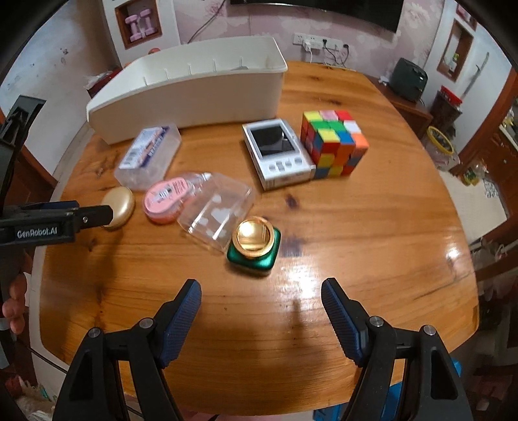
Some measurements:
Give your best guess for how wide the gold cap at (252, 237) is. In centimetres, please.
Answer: 2.9 centimetres
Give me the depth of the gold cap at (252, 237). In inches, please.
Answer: 5.5 inches
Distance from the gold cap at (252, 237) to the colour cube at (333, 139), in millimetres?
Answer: 114 millimetres
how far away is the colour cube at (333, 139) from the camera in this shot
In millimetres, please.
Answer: 160 millimetres
